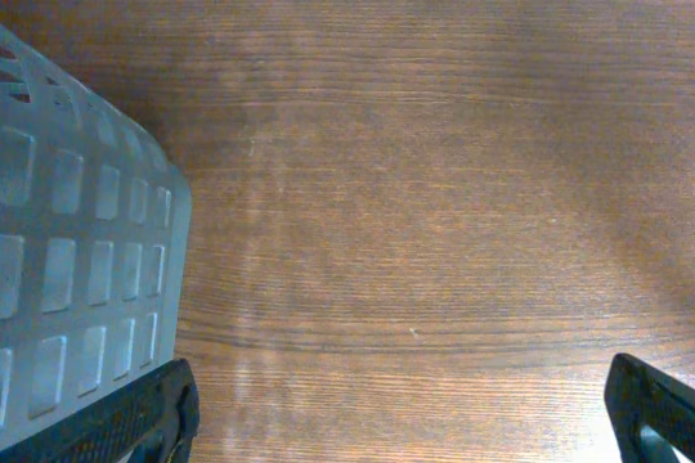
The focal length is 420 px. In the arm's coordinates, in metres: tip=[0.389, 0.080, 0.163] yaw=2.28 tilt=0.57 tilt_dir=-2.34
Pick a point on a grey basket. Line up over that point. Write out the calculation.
Grey basket: at (92, 197)
Spot straight below the gripper: (419, 314)
Offset right in the picture ≈ -0.132 m
Offset up in the picture ≈ 0.055 m
Picture right, in the arm's axes = (cos(yaw), sin(yaw)) = (cos(2.28), sin(2.28)) = (-0.651, 0.759)
Picture up, in the arm's axes = (-sin(yaw), cos(yaw)) = (-0.759, -0.651)
Move = offset right · picture right + offset up · picture up = -0.132 · (-0.651, 0.759) + 0.055 · (-0.759, -0.651) = (0.044, -0.136) m
New position = tip + move = (0.389, 0.080) + (0.044, -0.136) = (0.433, -0.056) m
Length of the move = √(0.044² + (-0.136)²) = 0.143 m
Lined up before moving (within 0.02 m)? 0.143 ≥ 0.02, so no
